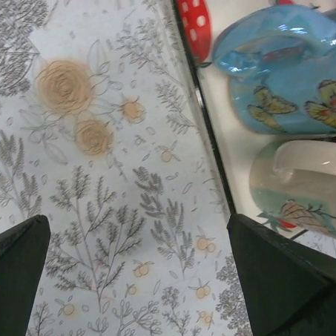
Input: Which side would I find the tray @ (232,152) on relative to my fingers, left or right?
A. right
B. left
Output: A.
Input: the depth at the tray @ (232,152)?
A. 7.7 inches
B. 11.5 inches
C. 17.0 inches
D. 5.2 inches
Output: B.
